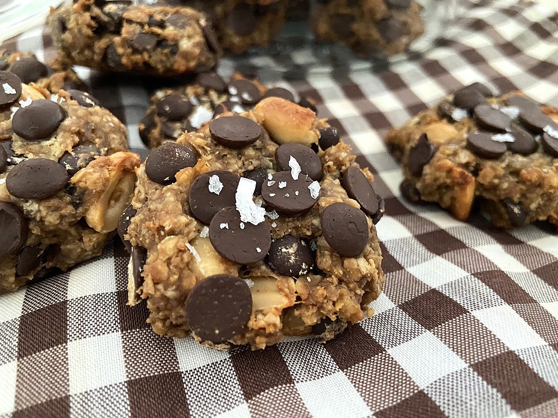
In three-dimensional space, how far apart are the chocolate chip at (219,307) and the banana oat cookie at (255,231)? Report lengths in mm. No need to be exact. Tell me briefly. roughly 16 mm
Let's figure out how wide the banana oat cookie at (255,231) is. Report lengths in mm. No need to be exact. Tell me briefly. Close to 47 mm.
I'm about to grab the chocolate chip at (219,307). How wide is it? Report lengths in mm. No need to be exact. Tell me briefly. I'd put it at 13 mm.
